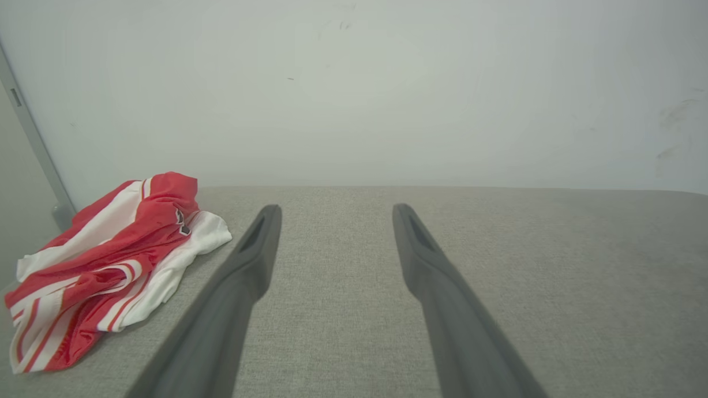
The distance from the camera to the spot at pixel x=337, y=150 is 24.8 in.
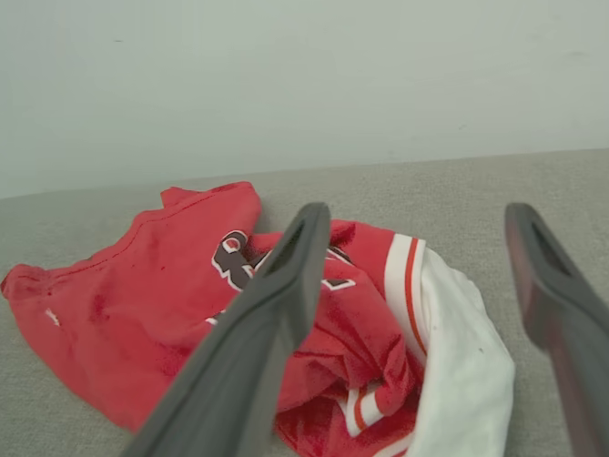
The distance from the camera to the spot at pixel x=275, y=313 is 3.3 in.
